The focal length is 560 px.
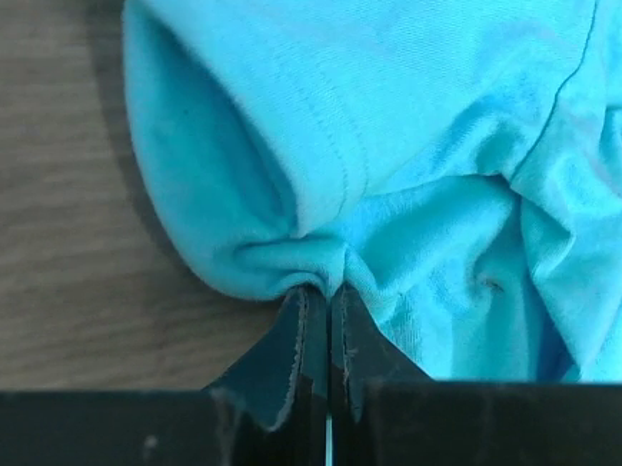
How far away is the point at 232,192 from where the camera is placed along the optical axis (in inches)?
5.27

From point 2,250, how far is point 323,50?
8.4cm

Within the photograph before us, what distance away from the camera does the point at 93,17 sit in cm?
12.8

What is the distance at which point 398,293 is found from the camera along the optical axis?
149mm

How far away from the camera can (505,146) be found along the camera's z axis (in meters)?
0.16

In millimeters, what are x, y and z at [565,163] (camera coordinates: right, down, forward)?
(74, -20, 158)

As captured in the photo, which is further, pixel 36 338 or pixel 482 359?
pixel 482 359

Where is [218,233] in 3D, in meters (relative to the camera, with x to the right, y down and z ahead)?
(-0.022, 0.000, 0.133)

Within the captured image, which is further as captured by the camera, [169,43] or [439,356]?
[439,356]

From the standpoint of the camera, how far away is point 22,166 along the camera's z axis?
0.411 ft

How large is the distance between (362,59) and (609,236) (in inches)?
3.64

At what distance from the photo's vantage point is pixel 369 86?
0.432 feet

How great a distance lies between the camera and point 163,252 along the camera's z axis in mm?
139

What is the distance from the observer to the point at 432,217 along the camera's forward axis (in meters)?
0.15

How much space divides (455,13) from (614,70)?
0.07 m

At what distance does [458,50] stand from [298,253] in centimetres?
6.8

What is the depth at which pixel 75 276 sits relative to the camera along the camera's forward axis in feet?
0.43

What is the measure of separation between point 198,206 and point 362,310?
4.6 centimetres

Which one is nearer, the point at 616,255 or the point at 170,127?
the point at 170,127

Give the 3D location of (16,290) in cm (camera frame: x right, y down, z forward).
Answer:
(-6.5, 1.3, 12.7)

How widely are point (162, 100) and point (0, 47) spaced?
3.5 centimetres
